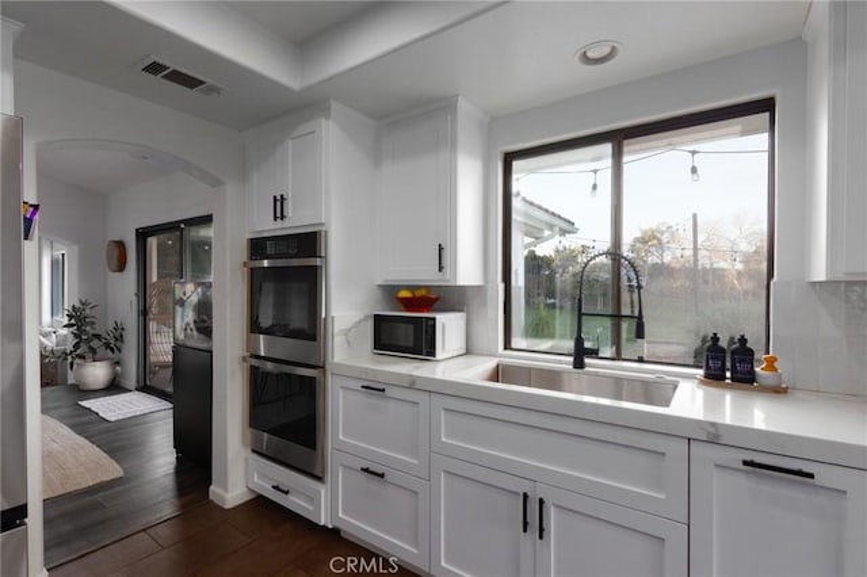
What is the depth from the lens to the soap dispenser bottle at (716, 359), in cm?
181.0
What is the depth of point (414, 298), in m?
2.47
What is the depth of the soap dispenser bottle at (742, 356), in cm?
174.2
